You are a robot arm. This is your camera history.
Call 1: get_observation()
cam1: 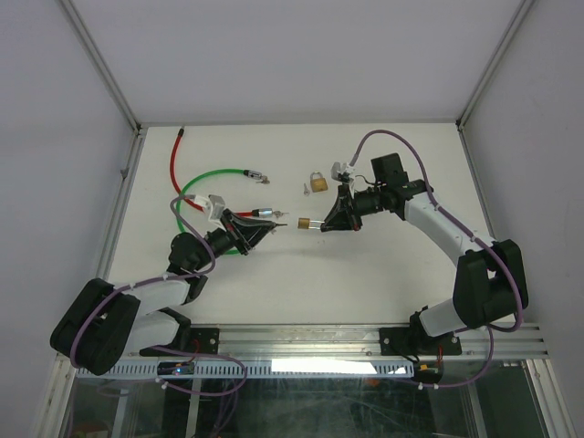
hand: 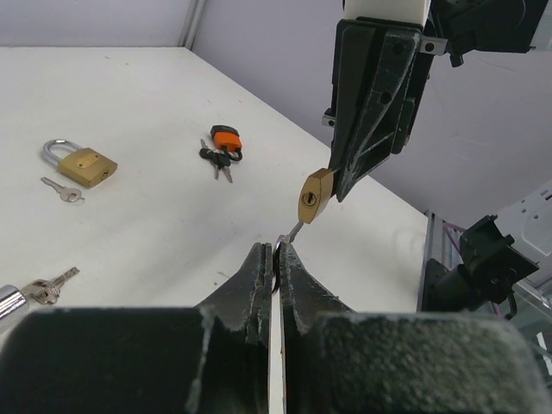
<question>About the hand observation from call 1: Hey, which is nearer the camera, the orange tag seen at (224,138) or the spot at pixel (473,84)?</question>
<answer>orange tag seen at (224,138)</answer>
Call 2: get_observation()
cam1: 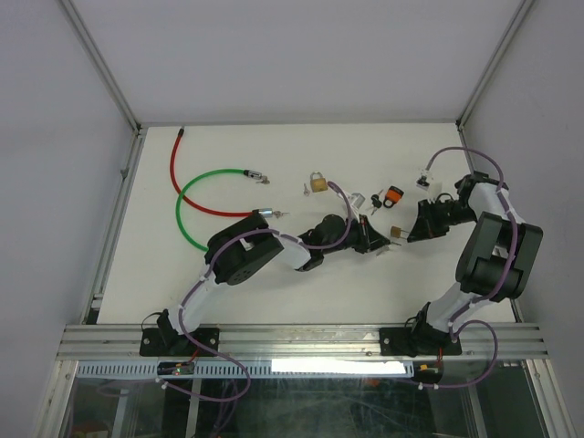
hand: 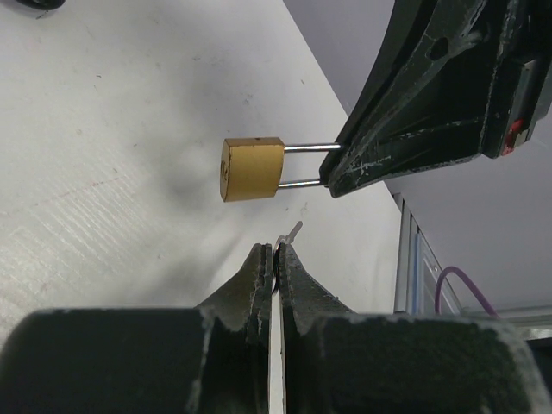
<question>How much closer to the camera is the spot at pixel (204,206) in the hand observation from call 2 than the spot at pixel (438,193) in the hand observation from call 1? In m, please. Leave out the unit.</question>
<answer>0.572</answer>
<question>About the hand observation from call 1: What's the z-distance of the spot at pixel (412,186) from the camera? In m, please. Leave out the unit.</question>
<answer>0.776</answer>
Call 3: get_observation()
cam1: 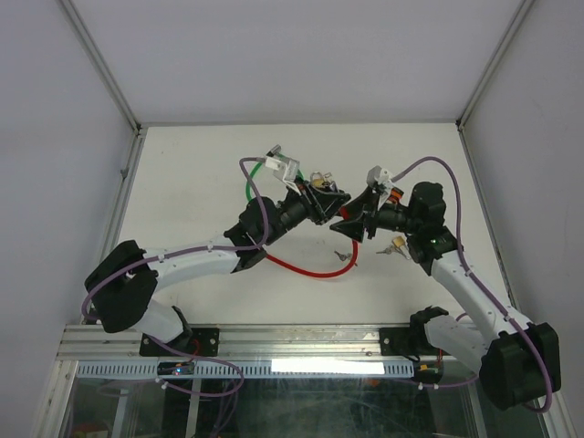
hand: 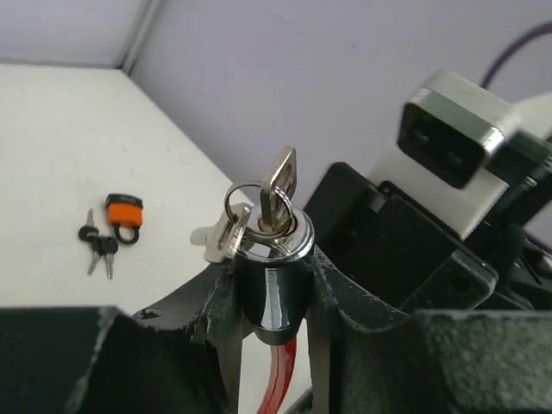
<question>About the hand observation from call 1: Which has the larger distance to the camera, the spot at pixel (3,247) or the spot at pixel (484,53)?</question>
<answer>spot at pixel (484,53)</answer>
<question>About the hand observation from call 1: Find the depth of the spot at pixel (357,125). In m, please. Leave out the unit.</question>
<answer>0.249</answer>
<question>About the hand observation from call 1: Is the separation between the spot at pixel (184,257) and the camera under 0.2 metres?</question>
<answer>No</answer>
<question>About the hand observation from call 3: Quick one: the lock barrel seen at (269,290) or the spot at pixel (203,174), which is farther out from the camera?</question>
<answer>spot at pixel (203,174)</answer>
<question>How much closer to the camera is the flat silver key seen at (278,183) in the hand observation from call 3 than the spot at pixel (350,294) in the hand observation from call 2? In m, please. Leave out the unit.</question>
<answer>0.193</answer>
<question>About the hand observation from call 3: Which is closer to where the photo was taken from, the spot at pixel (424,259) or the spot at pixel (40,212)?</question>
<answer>spot at pixel (424,259)</answer>
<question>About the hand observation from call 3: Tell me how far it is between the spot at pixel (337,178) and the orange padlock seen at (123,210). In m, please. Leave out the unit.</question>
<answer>0.355</answer>
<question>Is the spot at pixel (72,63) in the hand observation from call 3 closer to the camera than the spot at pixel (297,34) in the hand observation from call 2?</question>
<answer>No</answer>
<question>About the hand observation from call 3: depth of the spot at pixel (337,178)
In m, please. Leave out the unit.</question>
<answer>0.178</answer>
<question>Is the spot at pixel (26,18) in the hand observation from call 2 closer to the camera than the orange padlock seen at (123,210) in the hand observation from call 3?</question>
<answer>Yes</answer>
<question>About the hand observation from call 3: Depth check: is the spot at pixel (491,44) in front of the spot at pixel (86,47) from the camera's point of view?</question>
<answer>Yes</answer>
